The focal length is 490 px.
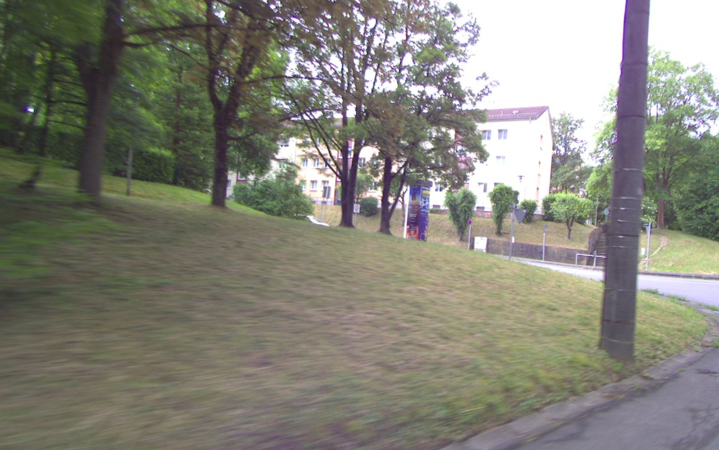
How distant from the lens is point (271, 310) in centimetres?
504

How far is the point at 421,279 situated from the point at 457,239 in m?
38.0

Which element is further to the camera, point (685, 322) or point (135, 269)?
point (685, 322)

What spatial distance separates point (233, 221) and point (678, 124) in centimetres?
6520

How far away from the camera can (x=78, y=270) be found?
5.54 m

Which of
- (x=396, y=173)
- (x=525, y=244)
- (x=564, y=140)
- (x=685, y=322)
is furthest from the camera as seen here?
(x=564, y=140)

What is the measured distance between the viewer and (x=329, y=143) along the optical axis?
80.6 feet

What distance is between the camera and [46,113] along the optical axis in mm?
11207

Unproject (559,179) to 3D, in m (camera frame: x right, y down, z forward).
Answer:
(29.75, -6.52, 70.79)

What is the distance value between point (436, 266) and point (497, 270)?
178 cm

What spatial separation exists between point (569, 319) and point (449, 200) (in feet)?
125

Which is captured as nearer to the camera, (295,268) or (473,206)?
(295,268)

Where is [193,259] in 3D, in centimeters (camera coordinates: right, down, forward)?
(-231, 46, 696)

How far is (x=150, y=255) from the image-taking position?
6.67 m

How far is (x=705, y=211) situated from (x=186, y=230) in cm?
5801

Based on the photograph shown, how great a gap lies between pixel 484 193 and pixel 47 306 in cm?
4951

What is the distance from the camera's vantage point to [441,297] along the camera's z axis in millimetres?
6602

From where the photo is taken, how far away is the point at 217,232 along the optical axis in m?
10.0

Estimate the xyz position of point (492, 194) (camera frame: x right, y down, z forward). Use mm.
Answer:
(11991, -2637, 43260)

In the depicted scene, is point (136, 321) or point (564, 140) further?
point (564, 140)

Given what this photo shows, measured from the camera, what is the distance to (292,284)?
620 centimetres

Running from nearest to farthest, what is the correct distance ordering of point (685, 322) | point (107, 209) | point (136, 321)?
point (136, 321)
point (685, 322)
point (107, 209)

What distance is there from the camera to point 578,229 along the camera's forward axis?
42.4m
